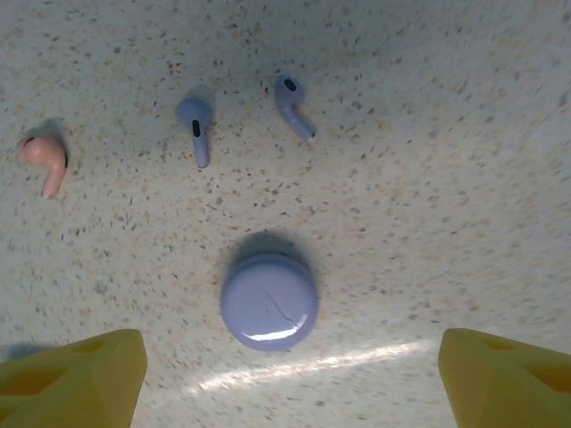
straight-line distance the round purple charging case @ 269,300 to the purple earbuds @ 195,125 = 3.5 in
